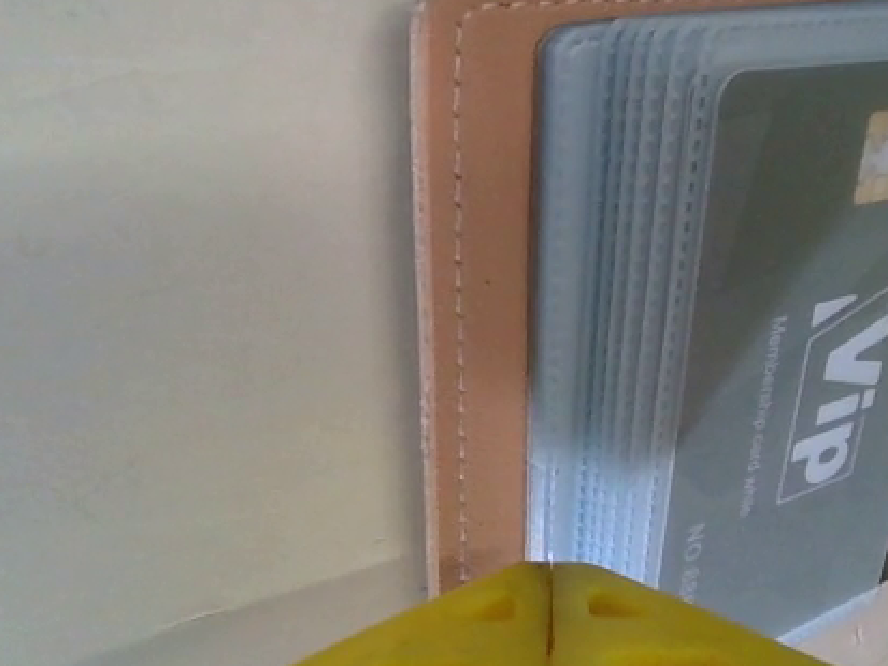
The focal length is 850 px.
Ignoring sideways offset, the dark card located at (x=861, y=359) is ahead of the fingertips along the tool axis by 1 inch.
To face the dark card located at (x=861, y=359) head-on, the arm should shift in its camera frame up.
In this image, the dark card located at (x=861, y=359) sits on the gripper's right.
